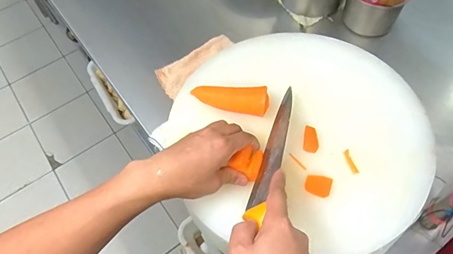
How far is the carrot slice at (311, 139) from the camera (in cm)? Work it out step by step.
Endpoints: (312, 126), (310, 152)
Actual span: about 3.6 cm
Apparent span = sqrt((312 - 310)^2 + (152 - 126)^2) = 26 px
Focal length: about 350 px
Depth = focal length * actual span / apparent span = 350 * 3.6 / 26 = 48.5 cm
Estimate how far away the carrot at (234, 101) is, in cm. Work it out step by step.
Endpoints: (190, 93), (268, 94)
Actual span: about 10.9 cm
Apparent span = sqrt((268 - 190)^2 + (94 - 93)^2) = 78 px
Depth = focal length * actual span / apparent span = 350 * 10.9 / 78 = 48.9 cm
